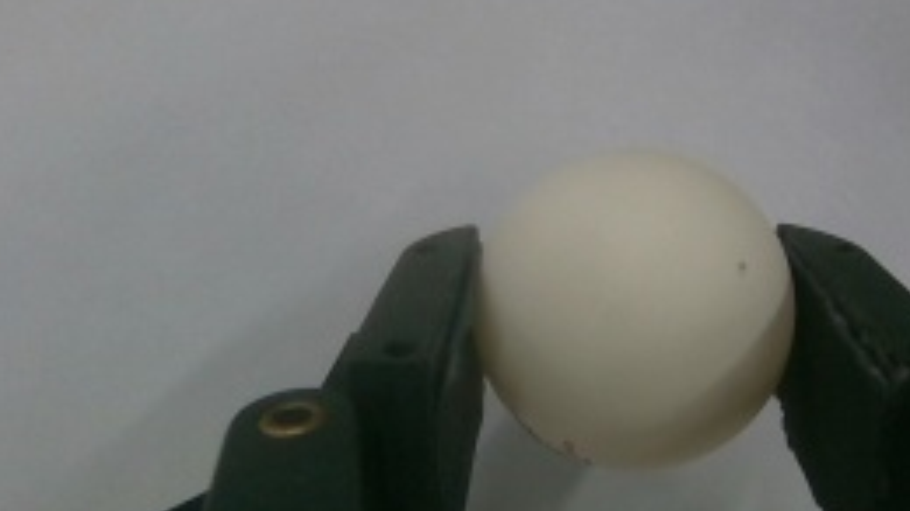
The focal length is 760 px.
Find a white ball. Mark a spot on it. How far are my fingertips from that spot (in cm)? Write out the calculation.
Where the fingertips would meet: pixel (618, 292), depth ≈ 11.4 cm
White ball: pixel (638, 295), depth ≈ 7.1 cm
Ahead = object depth − fingertip depth = 7.1 − 11.4 = -4.3 cm
Right of the fingertips ≈ -0.2 cm
Down from the fingertips ≈ -0.2 cm
Total distance = √(ahead² + right² + down²) = √((-4.3)² + (-0.2)² + (-0.2)²) = 4.3 cm
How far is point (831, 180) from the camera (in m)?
0.180
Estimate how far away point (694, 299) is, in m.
0.071
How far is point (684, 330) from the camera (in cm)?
7.1
